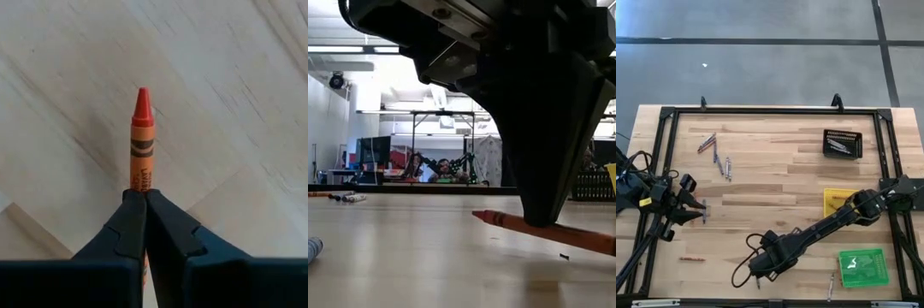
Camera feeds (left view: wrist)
the thin orange-red crayon seen at 141,138 vertical misalignment, end effector frame - 0.03 meters up.
